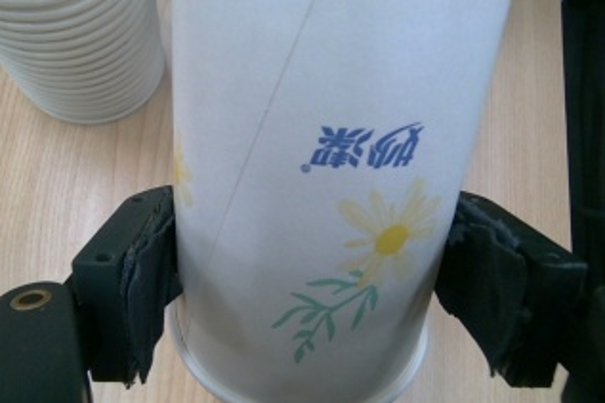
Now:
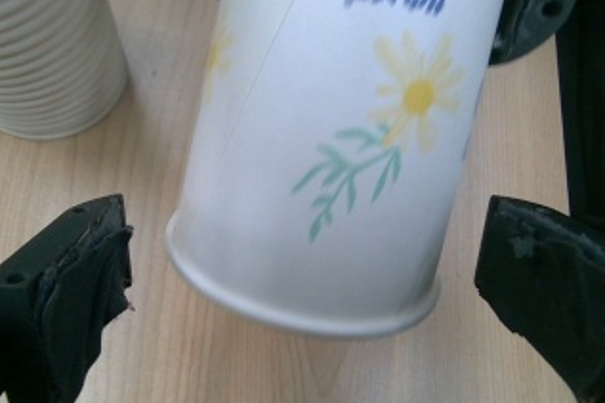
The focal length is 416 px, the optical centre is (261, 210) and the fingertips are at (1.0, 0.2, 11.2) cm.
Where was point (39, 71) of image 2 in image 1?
[94, 63]
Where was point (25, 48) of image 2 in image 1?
[87, 42]
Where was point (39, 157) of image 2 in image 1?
[83, 140]
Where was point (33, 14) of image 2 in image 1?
[100, 12]
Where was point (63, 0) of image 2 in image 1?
[126, 0]
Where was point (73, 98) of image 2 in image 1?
[119, 87]
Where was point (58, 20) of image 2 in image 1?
[119, 17]
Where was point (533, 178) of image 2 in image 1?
[537, 171]
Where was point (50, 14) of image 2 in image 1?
[114, 12]
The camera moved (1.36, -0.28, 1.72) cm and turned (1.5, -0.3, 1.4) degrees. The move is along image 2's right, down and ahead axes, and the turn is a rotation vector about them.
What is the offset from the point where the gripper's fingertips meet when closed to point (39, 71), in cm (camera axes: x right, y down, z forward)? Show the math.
Match in image 1: (94, 63)
Lens distortion: small
With the camera's turn undone = (94, 63) rotated by (-1.5, 0.3, -1.4) degrees = (95, 79)
Disparity in x = 95 − 39 = 56 px
Pixels from centre = 95 − 261 = -166 px
Depth = (focal length × move right − pixels from centre × move ahead) / disparity = (416 × 1.36 − (-166) × 1.72) / 56 = (565.76 − (-285.52)) / 56 = 851.28 / 56 = 15.2 cm
Right of the camera = (x − centre x) × depth / focal length = (39 − 261) × 15.2 / 416 = -8.1 cm
Down from the camera = (y − centre y) × depth / focal length = (71 − 210) × 15.2 / 416 = -5.1 cm
Offset = (right, down, depth) − fingertips = (-8.1, -5.1, 15.2) − (1.0, 0.2, 11.2) = (-9.1, -5.3, 4.0) cm
Between the fingers? no
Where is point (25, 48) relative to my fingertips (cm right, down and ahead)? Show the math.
Match in image 1: (87, 42)
Lens distortion: small
With the camera's turn undone = (87, 42) rotated by (-1.5, 0.3, -1.4) degrees = (87, 59)
Disparity in x = 87 − 25 = 62 px
Pixels from centre = 87 − 261 = -174 px
Depth = (focal length × move right − pixels from centre × move ahead) / disparity = (416 × 1.36 − (-174) × 1.72) / 62 = (565.76 − (-299.28)) / 62 = 865.04 / 62 = 14.0 cm
Right of the camera = (x − centre x) × depth / focal length = (25 − 261) × 14.0 / 416 = -7.9 cm
Down from the camera = (y − centre y) × depth / focal length = (48 − 210) × 14.0 / 416 = -5.5 cm
Offset = (right, down, depth) − fingertips = (-7.9, -5.5, 14.0) − (1.0, 0.2, 11.2) = (-8.9, -5.7, 2.8) cm
Between the fingers? no
